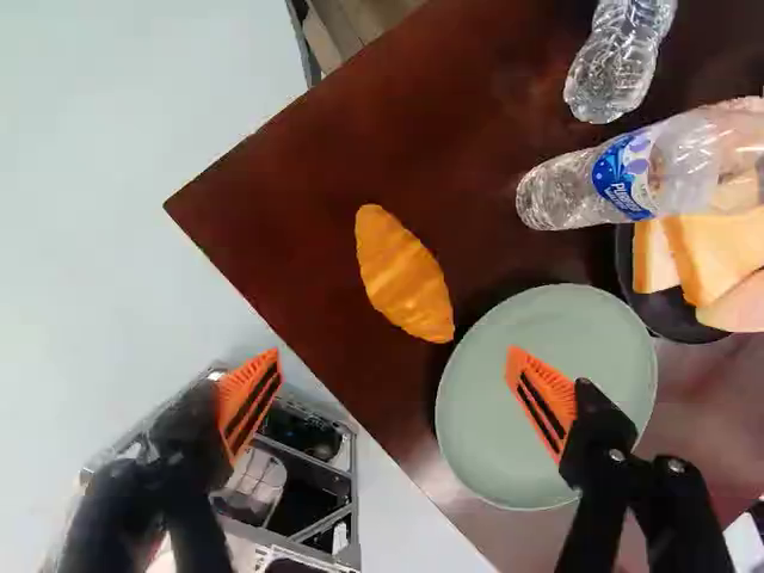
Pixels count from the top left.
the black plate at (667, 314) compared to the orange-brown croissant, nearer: orange-brown croissant
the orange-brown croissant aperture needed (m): 0.066
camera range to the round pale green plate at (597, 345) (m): 0.315
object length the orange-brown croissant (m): 0.126
